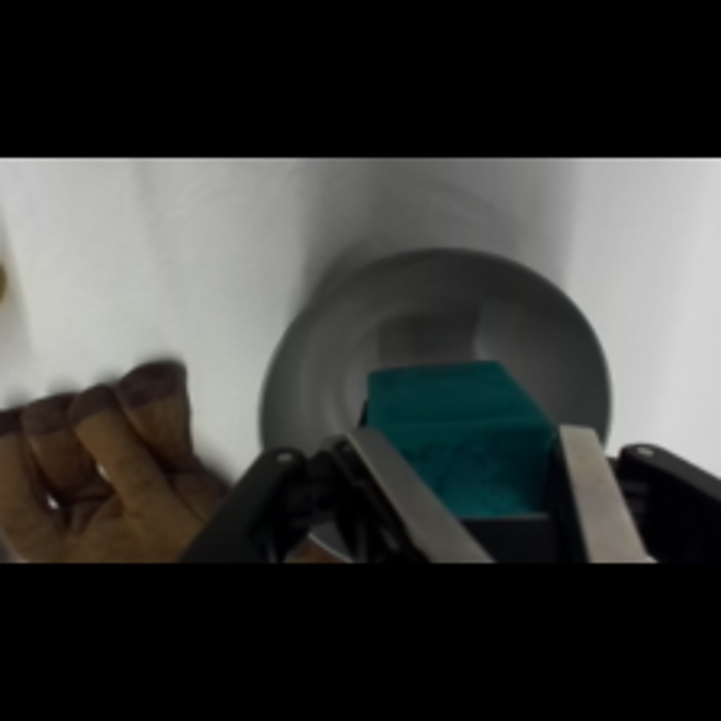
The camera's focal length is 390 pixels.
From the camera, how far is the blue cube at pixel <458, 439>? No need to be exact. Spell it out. Twelve centimetres
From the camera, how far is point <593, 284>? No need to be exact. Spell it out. Twenty-three centimetres
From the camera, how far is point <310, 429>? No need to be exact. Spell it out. Twenty-two centimetres
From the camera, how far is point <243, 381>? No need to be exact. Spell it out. Twenty-four centimetres
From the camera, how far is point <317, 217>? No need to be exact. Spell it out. Twenty-two centimetres
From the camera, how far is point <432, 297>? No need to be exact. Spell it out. Twenty-one centimetres
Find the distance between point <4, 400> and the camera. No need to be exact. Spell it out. Twenty-four centimetres
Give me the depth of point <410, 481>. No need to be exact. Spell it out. Nine centimetres
